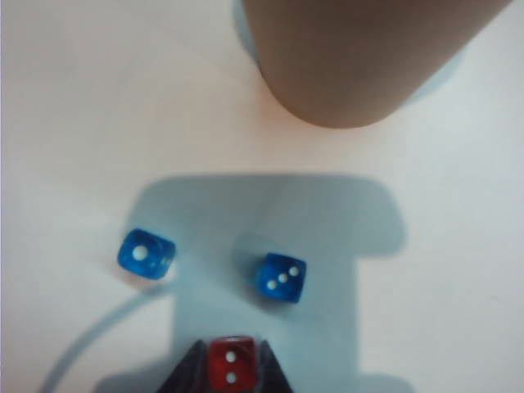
in camera coordinates (x right, y down, z forward), what is the position of the die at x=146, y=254? use inches.
(-1.3, 0.6, 4.0)
Estimate the offset from the camera to the red dice in inches, expressed along x right, y down, z forward.
(-0.4, 1.7, 3.9)
